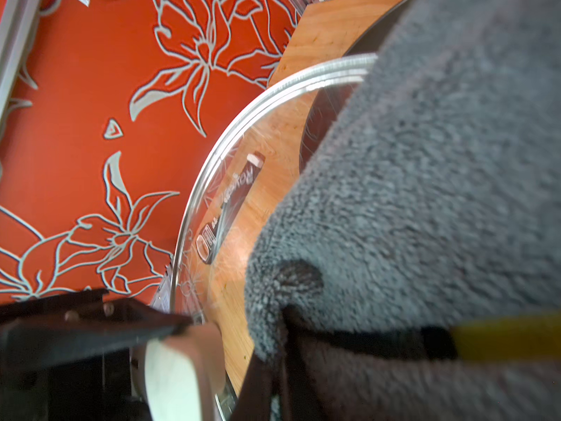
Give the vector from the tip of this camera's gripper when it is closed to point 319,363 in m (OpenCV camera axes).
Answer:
(0.013, -0.006, -0.024)

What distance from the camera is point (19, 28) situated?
1.188ft

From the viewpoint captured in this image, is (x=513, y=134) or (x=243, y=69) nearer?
(x=513, y=134)

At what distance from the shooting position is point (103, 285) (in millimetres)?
644

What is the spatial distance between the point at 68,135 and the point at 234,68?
1.279 ft

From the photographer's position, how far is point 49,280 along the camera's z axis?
56.3 cm

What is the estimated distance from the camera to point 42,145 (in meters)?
0.450

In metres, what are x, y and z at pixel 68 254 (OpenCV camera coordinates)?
(-0.513, 0.098, 0.560)

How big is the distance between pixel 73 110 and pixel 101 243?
0.985 feet

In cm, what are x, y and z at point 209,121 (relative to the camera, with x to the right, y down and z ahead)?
(-18.9, -21.8, 61.1)

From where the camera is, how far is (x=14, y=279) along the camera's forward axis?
52.1 centimetres

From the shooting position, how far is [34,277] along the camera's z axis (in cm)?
54.2

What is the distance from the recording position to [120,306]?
14.9 centimetres

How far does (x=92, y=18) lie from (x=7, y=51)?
141 mm

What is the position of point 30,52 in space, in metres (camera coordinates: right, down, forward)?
(-0.433, -0.254, 0.391)

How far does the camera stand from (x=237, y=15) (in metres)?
0.544

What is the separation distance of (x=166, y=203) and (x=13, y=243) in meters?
0.307

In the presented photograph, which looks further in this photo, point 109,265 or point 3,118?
point 109,265

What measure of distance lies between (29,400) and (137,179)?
54.0 cm

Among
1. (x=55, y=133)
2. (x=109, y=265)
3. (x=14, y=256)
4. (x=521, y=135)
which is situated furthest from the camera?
(x=109, y=265)

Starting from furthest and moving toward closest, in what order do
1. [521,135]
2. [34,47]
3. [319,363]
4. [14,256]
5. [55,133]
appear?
[14,256] → [55,133] → [34,47] → [319,363] → [521,135]

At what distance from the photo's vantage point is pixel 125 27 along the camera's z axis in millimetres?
446

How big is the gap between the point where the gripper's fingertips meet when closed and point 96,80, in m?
0.589

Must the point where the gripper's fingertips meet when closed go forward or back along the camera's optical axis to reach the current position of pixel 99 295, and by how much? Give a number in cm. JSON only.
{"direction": "forward", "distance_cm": 5.2}

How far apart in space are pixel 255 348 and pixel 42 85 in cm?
60.1

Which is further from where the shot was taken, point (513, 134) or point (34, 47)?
point (34, 47)

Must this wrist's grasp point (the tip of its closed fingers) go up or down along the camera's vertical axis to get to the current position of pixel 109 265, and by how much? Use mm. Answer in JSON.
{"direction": "down", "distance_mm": 88}
